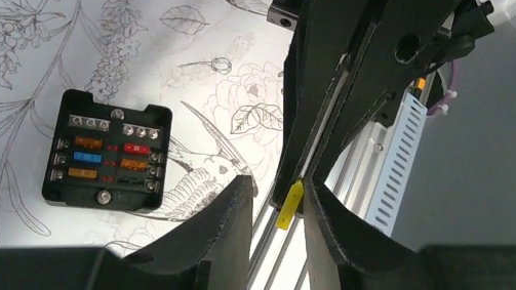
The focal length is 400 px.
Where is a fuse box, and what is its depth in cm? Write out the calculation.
Position in the image: (107, 153)
Opposite edges: (99, 208), (119, 106)
Apparent size = sqrt((119 - 99)^2 + (208 - 106)^2) = 104 px
True size: about 8.5 cm
Distance from the camera = focal length * true size / apparent size = 400 * 8.5 / 104 = 32.7 cm
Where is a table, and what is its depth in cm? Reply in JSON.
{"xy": [14, 42], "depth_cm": 33.3}
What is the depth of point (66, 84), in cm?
34.2
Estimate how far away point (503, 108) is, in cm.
61.7
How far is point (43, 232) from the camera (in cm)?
30.5
